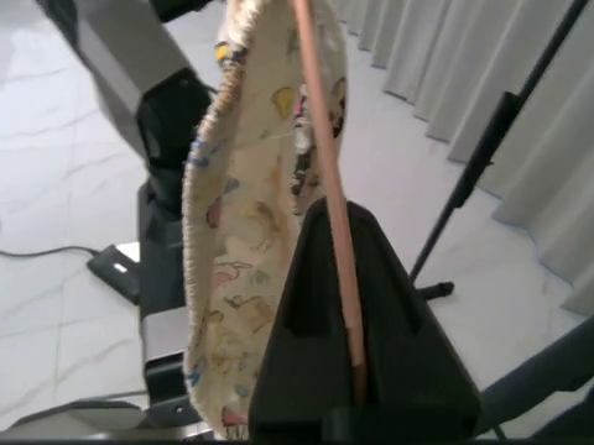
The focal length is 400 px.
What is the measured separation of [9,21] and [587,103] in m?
2.802

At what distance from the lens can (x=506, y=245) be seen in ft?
4.929

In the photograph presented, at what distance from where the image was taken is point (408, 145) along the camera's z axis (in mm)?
1852

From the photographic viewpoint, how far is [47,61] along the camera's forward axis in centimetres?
195.6

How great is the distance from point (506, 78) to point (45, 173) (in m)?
1.750

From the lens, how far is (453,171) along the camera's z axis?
175.4 cm

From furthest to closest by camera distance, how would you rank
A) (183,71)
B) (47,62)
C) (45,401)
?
(47,62), (45,401), (183,71)

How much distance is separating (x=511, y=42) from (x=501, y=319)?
0.978 m

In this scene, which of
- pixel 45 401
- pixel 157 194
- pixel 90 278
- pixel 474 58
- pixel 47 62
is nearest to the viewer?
pixel 157 194

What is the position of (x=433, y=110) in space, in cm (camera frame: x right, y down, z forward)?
(63.6, -52.0, 183.3)

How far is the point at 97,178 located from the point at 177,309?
121.7 centimetres

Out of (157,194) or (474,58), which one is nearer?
(157,194)

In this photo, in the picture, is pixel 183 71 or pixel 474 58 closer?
pixel 183 71

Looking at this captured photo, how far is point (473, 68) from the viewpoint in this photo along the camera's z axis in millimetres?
1609

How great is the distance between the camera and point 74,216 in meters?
1.328

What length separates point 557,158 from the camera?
4.399 ft

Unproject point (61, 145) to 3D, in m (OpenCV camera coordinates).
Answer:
(-0.919, -0.302, 1.556)

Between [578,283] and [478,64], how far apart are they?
916 mm

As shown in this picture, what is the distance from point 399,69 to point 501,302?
128.5cm

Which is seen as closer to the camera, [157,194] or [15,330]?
[157,194]

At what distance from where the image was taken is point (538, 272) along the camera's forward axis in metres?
1.429

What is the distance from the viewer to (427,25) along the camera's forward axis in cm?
181.9

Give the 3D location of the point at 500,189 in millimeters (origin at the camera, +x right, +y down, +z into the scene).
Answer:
(847, -136, 1632)
